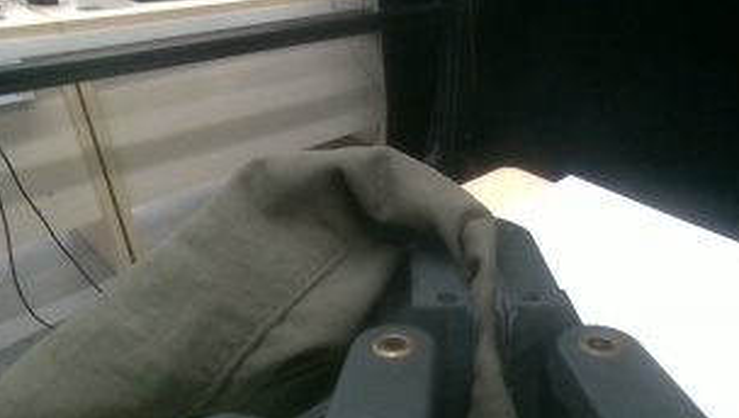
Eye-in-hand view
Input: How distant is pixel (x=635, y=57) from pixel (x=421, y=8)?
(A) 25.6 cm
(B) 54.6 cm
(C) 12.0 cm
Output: (B)
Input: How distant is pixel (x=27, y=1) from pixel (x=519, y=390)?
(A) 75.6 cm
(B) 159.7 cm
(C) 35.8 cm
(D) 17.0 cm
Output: (B)
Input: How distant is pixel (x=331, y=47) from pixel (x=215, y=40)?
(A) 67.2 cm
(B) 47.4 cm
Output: (A)
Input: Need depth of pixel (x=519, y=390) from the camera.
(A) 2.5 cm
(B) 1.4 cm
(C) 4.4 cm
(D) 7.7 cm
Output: (D)
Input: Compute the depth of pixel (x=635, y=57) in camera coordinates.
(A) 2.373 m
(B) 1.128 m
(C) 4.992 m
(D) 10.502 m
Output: (B)
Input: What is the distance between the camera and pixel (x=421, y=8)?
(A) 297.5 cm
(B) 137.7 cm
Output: (B)
